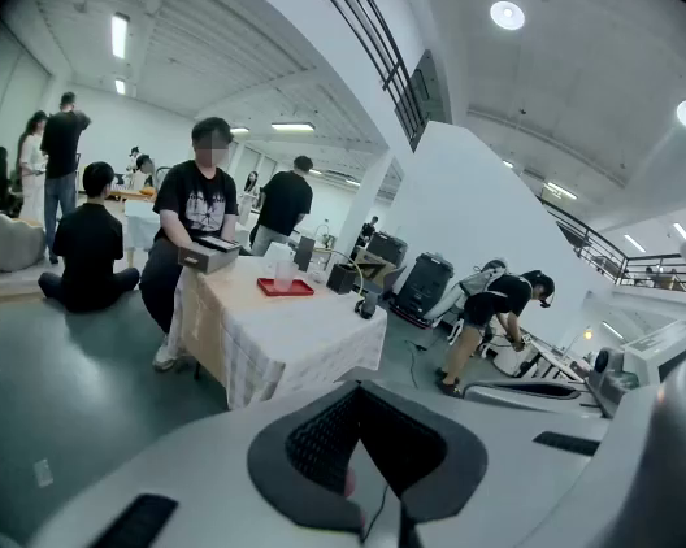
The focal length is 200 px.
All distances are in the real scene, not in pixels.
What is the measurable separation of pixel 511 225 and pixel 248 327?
12.709ft

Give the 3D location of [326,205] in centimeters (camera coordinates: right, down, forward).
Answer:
(-47.9, -197.6, 555.2)

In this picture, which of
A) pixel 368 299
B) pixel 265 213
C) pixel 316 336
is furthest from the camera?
pixel 265 213

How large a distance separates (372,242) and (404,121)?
7.797ft

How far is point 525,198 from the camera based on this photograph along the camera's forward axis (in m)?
2.48

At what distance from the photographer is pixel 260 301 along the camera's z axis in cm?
55.8

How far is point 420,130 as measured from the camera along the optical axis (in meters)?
3.51

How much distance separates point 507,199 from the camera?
2.63 metres

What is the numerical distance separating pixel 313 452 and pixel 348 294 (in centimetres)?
85.2

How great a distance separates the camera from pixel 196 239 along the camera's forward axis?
2.053 ft

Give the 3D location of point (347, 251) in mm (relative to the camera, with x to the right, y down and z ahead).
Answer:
(73, -379, 3240)

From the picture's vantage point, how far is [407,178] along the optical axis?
3.44 meters

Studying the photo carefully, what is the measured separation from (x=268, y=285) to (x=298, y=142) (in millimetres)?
4677

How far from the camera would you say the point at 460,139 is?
2939 millimetres

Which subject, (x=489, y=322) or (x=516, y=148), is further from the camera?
(x=516, y=148)

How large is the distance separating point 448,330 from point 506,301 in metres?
1.99

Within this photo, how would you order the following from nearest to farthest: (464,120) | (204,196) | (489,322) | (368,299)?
(368,299) → (204,196) → (489,322) → (464,120)

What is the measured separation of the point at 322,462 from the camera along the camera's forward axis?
6.5 centimetres

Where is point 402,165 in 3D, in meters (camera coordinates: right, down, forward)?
(1.079, -2.057, 3.360)

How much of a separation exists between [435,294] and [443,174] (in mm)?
2198

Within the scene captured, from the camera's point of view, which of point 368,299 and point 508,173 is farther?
point 508,173

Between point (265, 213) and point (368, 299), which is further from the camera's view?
point (265, 213)

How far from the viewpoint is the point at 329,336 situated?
51.9 cm
